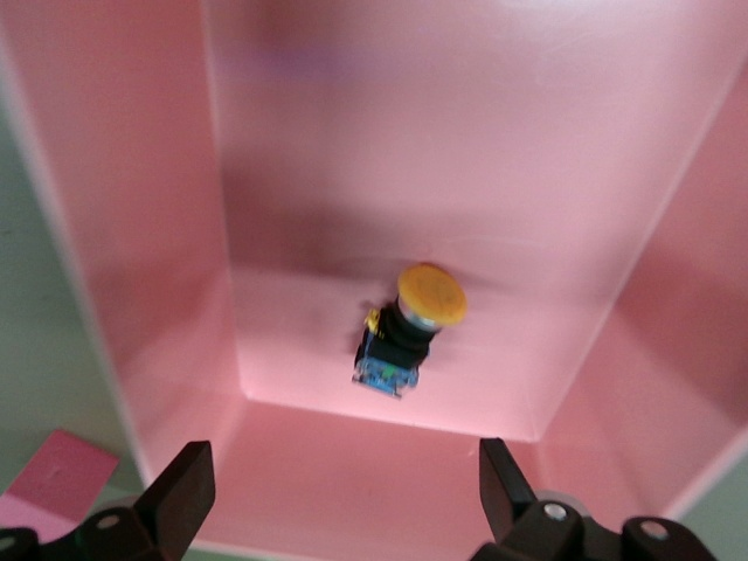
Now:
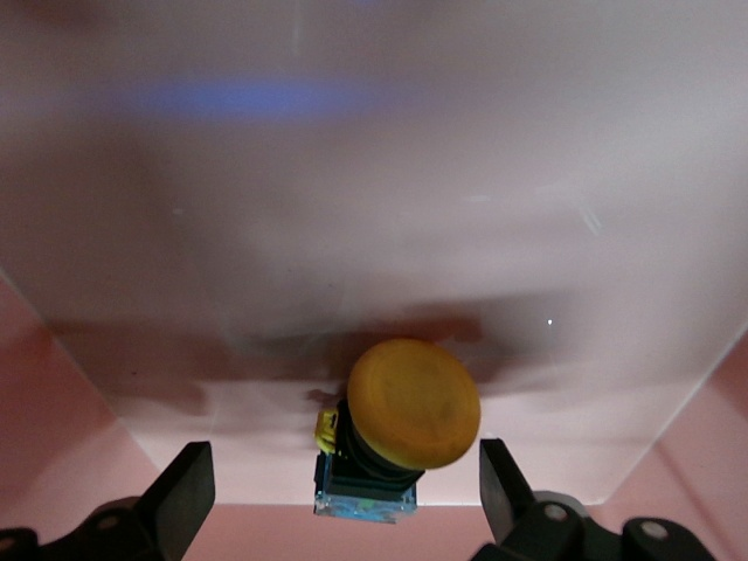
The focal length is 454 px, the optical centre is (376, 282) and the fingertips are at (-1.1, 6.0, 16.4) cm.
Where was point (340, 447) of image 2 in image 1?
[380, 328]
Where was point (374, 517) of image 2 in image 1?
[388, 389]
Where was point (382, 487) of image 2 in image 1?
[402, 354]
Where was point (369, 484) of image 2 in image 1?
[395, 350]
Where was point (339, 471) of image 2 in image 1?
[378, 341]
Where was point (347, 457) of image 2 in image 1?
[384, 335]
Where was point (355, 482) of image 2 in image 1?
[387, 348]
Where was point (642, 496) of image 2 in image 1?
[569, 432]
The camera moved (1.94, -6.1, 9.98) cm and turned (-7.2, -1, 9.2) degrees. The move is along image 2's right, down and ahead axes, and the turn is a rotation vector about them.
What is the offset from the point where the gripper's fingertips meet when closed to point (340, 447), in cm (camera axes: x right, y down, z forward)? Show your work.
Same point in image 1: (380, 328)
Lens distortion: small
Corrected for the turn = (380, 328) rotated by (7.2, 1, -9.2) degrees = (391, 269)
Disparity in y = 269 - 447 = -178 px
Pixels from centre = 269 - 282 = -13 px
Depth = (focal length · move down - pixels from centre · move ahead) / disparity = (454 · (-6.1) - (-13) · 9.98) / (-178) = (-2769.4 - (-129.74)) / (-178) = -2639.66 / (-178) = 14.8 cm
Right of the camera = (x - centre x) · depth / focal length = (340 - 376) · 14.8 / 454 = -1.2 cm
Down from the camera = (y - centre y) · depth / focal length = (447 - 282) · 14.8 / 454 = 5.4 cm
Offset = (right, down, depth) - fingertips = (-1.2, 5.4, 14.8) - (-1.1, 6.0, 16.4) = (-0.1, -0.6, -1.6) cm
Would the fingertips close on that exact spot? yes
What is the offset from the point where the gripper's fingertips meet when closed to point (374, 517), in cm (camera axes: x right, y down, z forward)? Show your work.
Same point in image 1: (388, 389)
Lens distortion: small
Corrected for the turn = (388, 389) rotated by (7.2, 1, -9.2) degrees = (408, 327)
Disparity in y = 327 - 517 = -190 px
Pixels from centre = 327 - 282 = 45 px
Depth = (focal length · move down - pixels from centre · move ahead) / disparity = (454 · (-6.1) - 45 · 9.98) / (-190) = (-2769.4 - 449.1) / (-190) = -3218.5 / (-190) = 16.9 cm
Right of the camera = (x - centre x) · depth / focal length = (374 - 376) · 16.9 / 454 = -0.1 cm
Down from the camera = (y - centre y) · depth / focal length = (517 - 282) · 16.9 / 454 = 8.7 cm
Offset = (right, down, depth) - fingertips = (-0.1, 8.7, 16.9) - (-1.1, 6.0, 16.4) = (1.0, 2.7, 0.5) cm
Would the fingertips close on that exact spot? no
